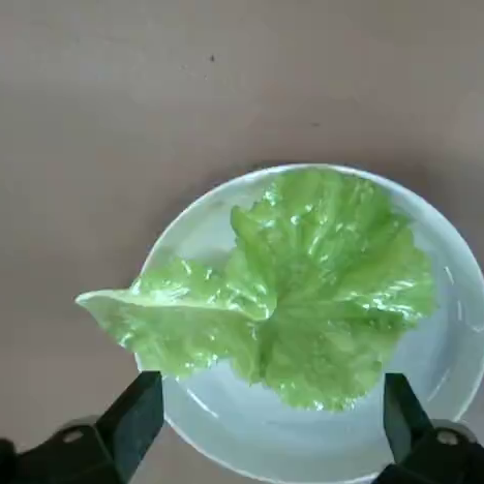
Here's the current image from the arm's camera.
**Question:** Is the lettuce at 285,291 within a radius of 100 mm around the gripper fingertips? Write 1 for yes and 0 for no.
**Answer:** 1

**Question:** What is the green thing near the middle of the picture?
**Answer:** A lettuce leaf

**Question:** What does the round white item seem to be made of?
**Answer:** It seems to be made of a smooth, glossy material such as ceramic or plastic.

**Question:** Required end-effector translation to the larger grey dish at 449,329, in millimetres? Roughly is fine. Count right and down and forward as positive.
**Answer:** 88, -2, 57

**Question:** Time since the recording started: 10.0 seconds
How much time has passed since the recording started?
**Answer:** 10.0 seconds have passed since the recording started.

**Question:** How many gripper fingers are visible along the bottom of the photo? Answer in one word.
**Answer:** Two

